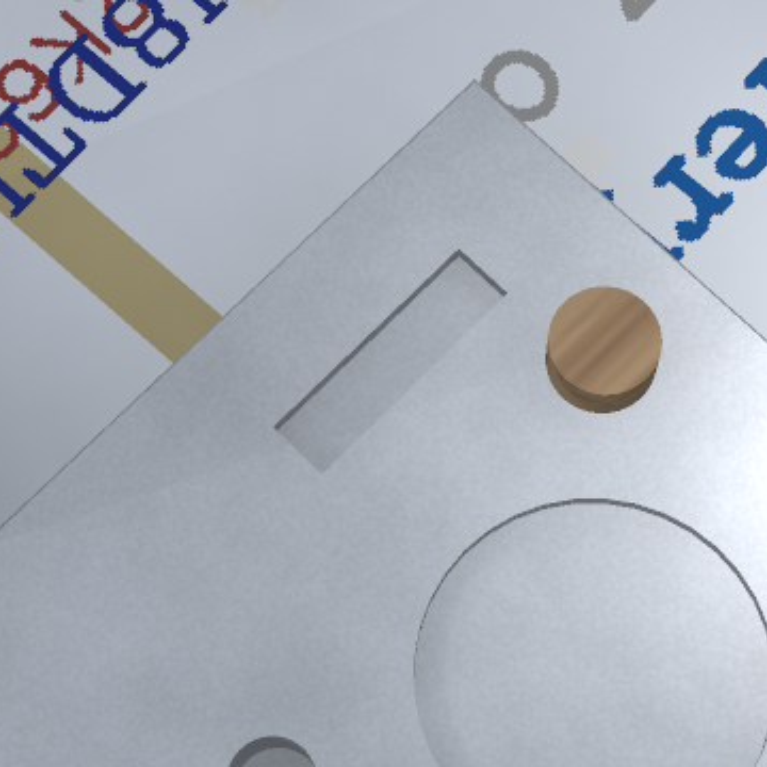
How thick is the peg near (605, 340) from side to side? 1.7 centimeters
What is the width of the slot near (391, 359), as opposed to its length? 1.0 centimeters
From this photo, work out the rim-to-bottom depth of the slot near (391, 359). 0.3 centimeters
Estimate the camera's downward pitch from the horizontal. 73°
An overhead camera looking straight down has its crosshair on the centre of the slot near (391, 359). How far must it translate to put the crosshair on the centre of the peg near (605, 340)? 3.2 centimeters
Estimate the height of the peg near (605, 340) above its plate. 1.0 centimeters
